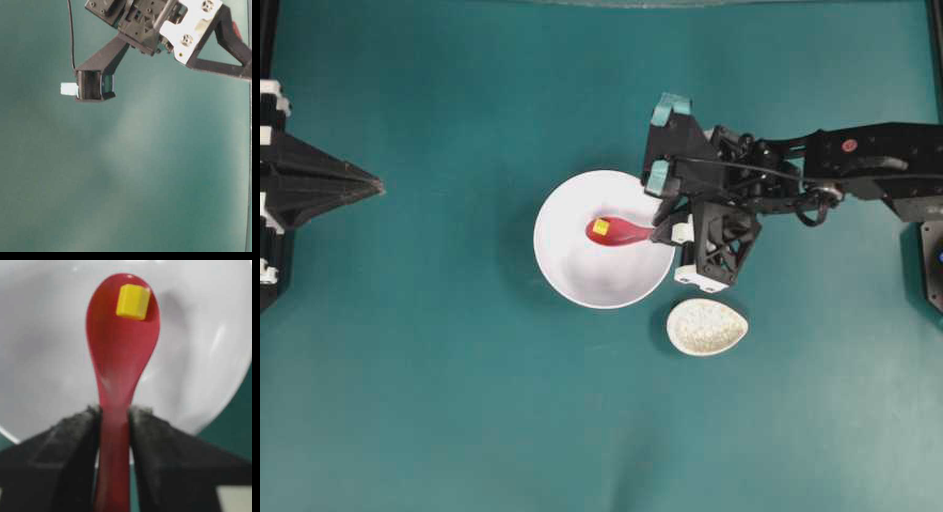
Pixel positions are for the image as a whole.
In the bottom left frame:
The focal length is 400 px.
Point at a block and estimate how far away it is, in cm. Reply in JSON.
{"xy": [133, 301], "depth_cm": 16.5}
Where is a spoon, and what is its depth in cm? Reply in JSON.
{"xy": [121, 344], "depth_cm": 16.9}
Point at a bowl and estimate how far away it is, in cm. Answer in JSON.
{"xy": [12, 337], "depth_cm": 23.0}
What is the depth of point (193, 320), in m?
0.226
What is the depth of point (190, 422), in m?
0.194
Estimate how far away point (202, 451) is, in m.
0.096
